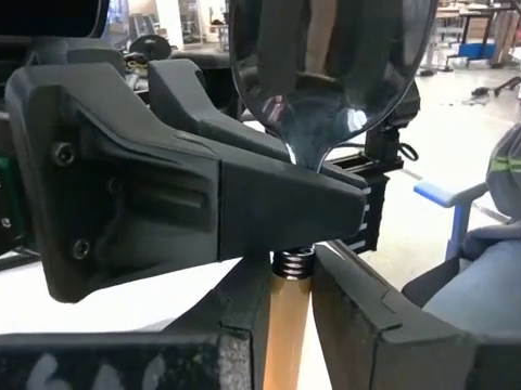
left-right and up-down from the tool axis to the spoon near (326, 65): 0.7 centimeters to the right and 5.7 centimeters up
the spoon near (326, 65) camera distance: 9.1 centimeters
